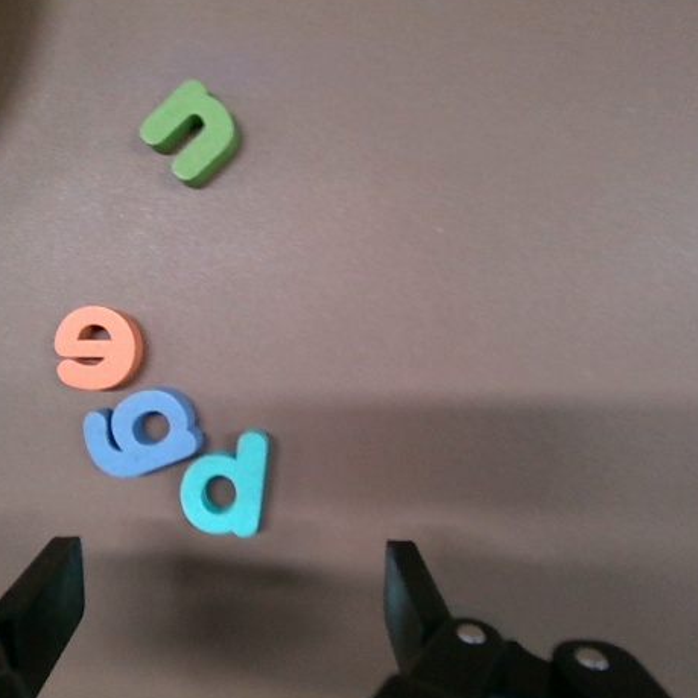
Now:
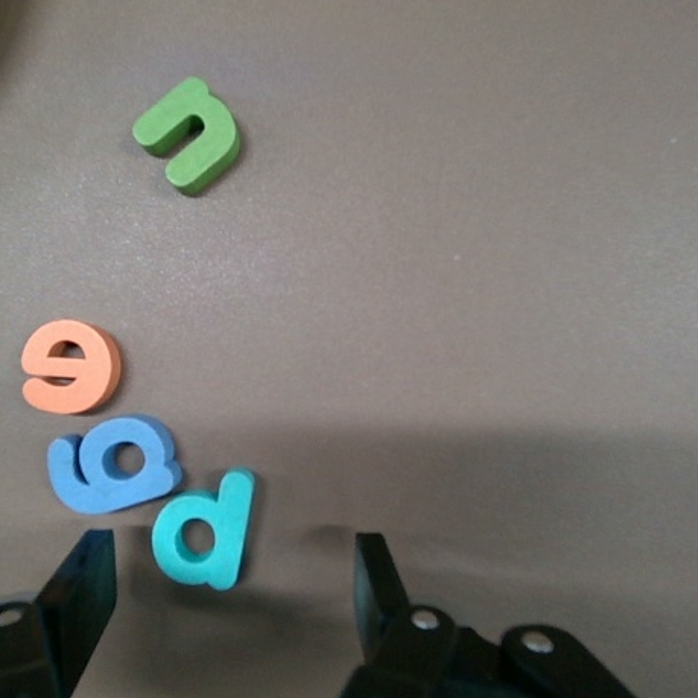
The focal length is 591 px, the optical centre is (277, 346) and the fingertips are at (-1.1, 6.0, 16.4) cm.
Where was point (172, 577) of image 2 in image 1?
[200, 527]
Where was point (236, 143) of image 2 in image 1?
[234, 138]
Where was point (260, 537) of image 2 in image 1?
[276, 489]
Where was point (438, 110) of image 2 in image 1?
[416, 95]
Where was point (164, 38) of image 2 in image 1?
[163, 44]
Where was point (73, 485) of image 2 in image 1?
[108, 452]
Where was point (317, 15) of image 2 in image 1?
[301, 14]
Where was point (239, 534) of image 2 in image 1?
[257, 487]
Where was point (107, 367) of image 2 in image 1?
[131, 346]
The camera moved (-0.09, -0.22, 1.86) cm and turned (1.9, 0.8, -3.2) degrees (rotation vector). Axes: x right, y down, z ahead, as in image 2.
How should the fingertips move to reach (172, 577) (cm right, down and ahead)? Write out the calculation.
In image 1: (200, 527)
Lens distortion: small
Without the rotation = (200, 527) rotated by (-1.9, -0.8, 3.2) degrees = (180, 544)
Parallax in y = 544 − 577 = -33 px
Pixels from centre = 544 − 346 = 198 px
Depth = (focal length × move down − pixels from centre × move ahead) ÷ parallax = (591 × (-0.22) − 198 × 1.86) ÷ (-33) = (-130.02 − 368.28) ÷ (-33) = -498.3 ÷ (-33) = 15.1 cm
Right of the camera = (x − centre x) × depth ÷ focal length = (172 − 277) × 15.1 ÷ 591 = -2.7 cm
Down from the camera = (y − centre y) × depth ÷ focal length = (577 − 346) × 15.1 ÷ 591 = 5.9 cm
Offset = (right, down, depth) − fingertips = (-2.7, 5.9, 15.1) − (-1.1, 6.0, 16.4) = (-1.6, -0.1, -1.3) cm
Between the fingers? yes
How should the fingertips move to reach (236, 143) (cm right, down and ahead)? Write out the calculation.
In image 1: (234, 138)
Lens distortion: small
Without the rotation = (234, 138) rotated by (-1.9, -0.8, 3.2) degrees = (237, 157)
Parallax in y = 157 − 143 = 14 px
Pixels from centre = 157 − 346 = -189 px
Depth = (focal length × move down − pixels from centre × move ahead) ÷ parallax = (591 × (-0.22) − (-189) × 1.86) ÷ 14 = (-130.02 − (-351.54)) ÷ 14 = 221.52 ÷ 14 = 15.8 cm
Right of the camera = (x − centre x) × depth ÷ focal length = (236 − 277) × 15.8 ÷ 591 = -1.1 cm
Down from the camera = (y − centre y) × depth ÷ focal length = (143 − 346) × 15.8 ÷ 591 = -5.4 cm
Offset = (right, down, depth) − fingertips = (-1.1, -5.4, 15.8) − (-1.1, 6.0, 16.4) = (0.0, -11.4, -0.6) cm
Between the fingers? no
